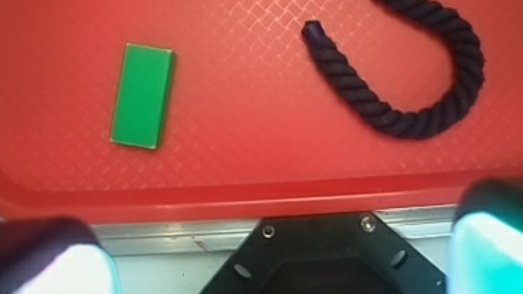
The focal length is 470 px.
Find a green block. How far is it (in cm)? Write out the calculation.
Position in the image: (148, 66)
Opposite edges: (135, 145), (151, 48)
Apparent size = √((151 - 135)² + (145 - 48)²) = 98 px
Actual size ≈ 5.9 cm
Distance from the camera = focal length · actual size / apparent size = 470 · 5.9 / 98 = 28.3 cm
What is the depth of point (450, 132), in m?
0.294
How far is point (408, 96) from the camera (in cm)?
29.6
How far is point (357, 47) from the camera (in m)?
0.298
